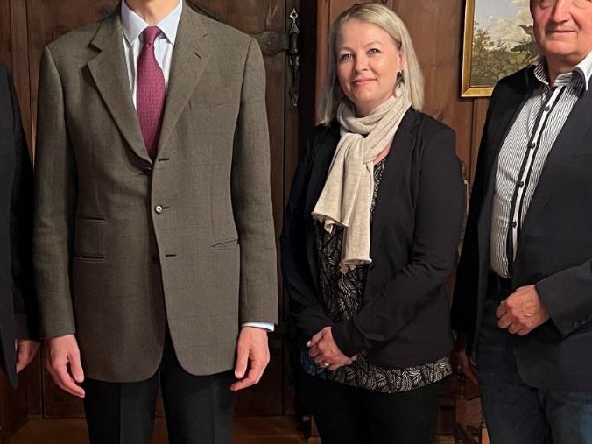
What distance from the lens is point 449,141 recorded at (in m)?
1.81

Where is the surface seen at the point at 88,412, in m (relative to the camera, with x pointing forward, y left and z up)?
(1.67, 0.47, -0.43)

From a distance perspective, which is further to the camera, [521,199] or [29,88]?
[29,88]

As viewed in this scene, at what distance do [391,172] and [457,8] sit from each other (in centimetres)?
152

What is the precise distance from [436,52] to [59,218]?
1947 millimetres

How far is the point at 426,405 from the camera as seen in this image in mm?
1811

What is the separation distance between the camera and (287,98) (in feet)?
10.7

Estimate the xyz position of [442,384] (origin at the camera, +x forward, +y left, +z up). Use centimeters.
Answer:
(186, -35, -39)

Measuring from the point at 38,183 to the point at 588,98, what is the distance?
4.03 feet

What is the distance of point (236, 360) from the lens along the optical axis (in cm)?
167

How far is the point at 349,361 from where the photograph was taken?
70.3 inches

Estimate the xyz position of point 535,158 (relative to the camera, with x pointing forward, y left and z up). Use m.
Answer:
(1.76, -0.54, 0.15)

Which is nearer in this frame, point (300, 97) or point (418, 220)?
point (418, 220)

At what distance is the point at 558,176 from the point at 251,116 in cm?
69

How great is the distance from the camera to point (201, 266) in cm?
159

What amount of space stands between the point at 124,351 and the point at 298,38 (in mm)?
1947

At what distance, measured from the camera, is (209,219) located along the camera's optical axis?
1590 mm

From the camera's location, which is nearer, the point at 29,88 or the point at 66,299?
the point at 66,299

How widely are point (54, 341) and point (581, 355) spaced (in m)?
1.17

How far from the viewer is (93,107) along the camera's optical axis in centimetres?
152

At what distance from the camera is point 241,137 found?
1.63 m
